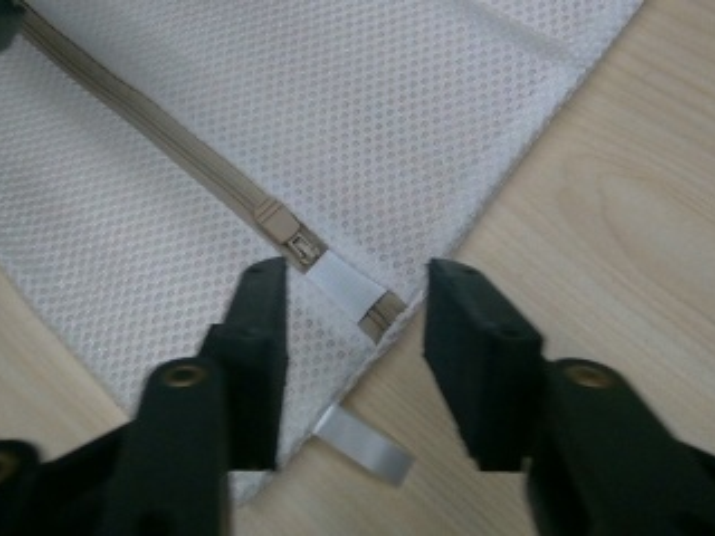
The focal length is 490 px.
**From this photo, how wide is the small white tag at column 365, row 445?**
0.4 in

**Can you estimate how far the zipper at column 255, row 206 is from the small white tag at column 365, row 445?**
3.5 in

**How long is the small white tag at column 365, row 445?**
1.2 in

